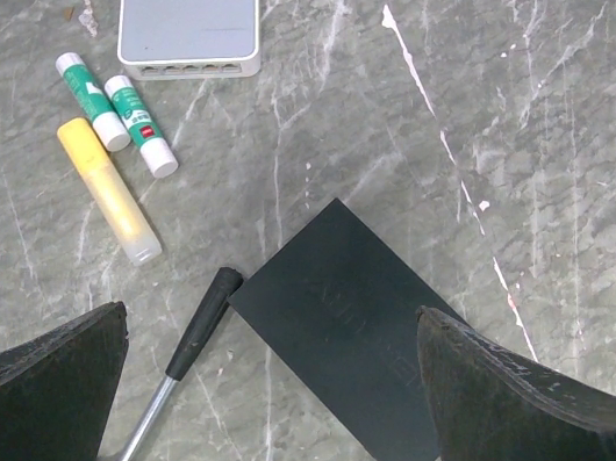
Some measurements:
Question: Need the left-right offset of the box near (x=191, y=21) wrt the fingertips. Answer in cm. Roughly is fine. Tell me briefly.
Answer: Roughly 7 centimeters left.

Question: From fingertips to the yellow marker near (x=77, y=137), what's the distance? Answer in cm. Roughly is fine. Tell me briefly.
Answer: Around 27 centimeters to the yellow marker.

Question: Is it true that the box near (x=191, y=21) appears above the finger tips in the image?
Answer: Yes.

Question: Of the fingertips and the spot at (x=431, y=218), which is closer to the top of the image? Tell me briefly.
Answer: The spot at (x=431, y=218) is closer to the top edge than the fingertips.

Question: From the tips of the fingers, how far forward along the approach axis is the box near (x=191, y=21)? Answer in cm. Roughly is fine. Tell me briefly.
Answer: 29 centimeters.

